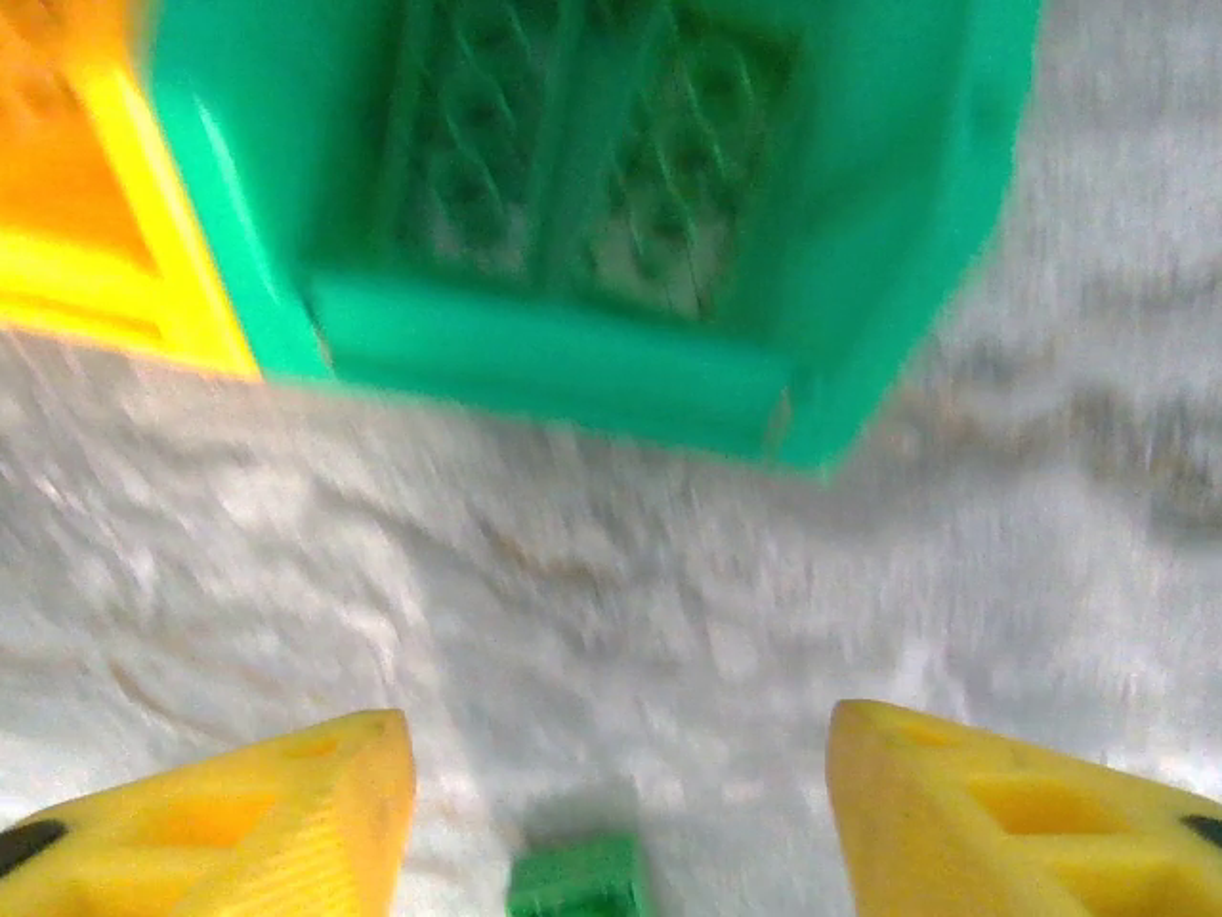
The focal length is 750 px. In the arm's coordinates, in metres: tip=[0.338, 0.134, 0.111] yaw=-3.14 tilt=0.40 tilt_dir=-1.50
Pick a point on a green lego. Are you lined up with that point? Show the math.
Green lego: pixel (596, 877)
Where the gripper would land: (629, 583)
Gap right in the image ≈ -0.009 m
Gap up in the image ≈ -0.064 m
Image right, in the arm's axes = (cos(yaw), sin(yaw)) = (cos(-3.14), sin(-3.14)) = (-1.000, -0.002)
Image up, in the arm's axes = (-sin(yaw), cos(yaw)) = (0.002, -1.000)
Move = gap right × image right + gap up × image up = -0.009 × (-1.000, -0.002) + (-0.064) × (0.002, -1.000) = (0.009, 0.064) m
Target = tip + move = (0.338, 0.134) + (0.009, 0.064) = (0.347, 0.198) m
Distance to move = √(0.009² + 0.064²) = 0.065 m
Lined up (within 0.02 m)? 0.065 ≥ 0.02, so no
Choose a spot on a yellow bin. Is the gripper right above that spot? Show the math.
Yellow bin: pixel (104, 249)
Where the gripper would land: (629, 583)
Gap right in the image ≈ -0.096 m
Gap up in the image ≈ 0.074 m
Image right, in the arm's axes = (cos(yaw), sin(yaw)) = (cos(-3.14), sin(-3.14)) = (-1.000, -0.002)
Image up, in the arm's axes = (-sin(yaw), cos(yaw)) = (0.002, -1.000)
Move = gap right × image right + gap up × image up = -0.096 × (-1.000, -0.002) + 0.074 × (0.002, -1.000) = (0.096, -0.074) m
Target = tip + move = (0.338, 0.134) + (0.096, -0.074) = (0.434, 0.060) m
Distance to move = √(0.096² + (-0.074)²) = 0.121 m
Lined up (within 0.02 m)? 0.121 ≥ 0.02, so no
